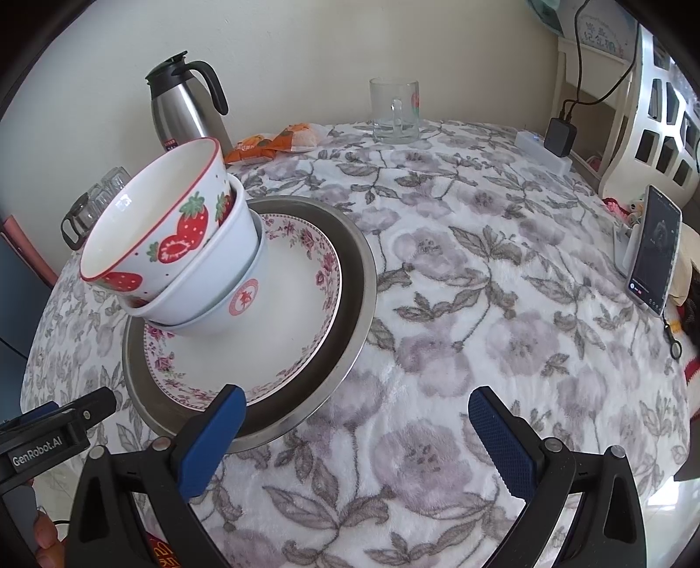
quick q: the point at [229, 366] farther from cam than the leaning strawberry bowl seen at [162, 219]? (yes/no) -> Yes.
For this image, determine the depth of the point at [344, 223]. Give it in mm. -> The depth is 211 millimetres.
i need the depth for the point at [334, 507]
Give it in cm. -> Somewhere near 15.4 centimetres.
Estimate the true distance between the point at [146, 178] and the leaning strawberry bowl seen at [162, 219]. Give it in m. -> 0.108 metres
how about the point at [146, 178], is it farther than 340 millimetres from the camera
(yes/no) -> No.
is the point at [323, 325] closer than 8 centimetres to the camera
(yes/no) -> No.
